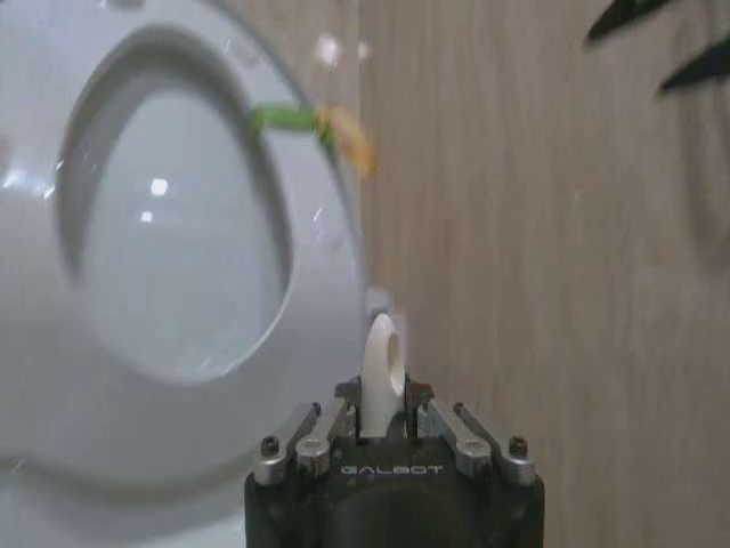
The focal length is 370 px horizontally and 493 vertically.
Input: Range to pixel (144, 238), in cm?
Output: 37.9 centimetres
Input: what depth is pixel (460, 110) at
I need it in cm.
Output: 73.6 centimetres
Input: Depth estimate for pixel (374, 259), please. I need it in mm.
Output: 906 millimetres
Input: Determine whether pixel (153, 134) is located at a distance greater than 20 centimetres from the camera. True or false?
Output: true
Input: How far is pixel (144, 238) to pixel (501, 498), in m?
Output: 0.388 metres
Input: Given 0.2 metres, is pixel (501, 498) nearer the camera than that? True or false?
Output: true
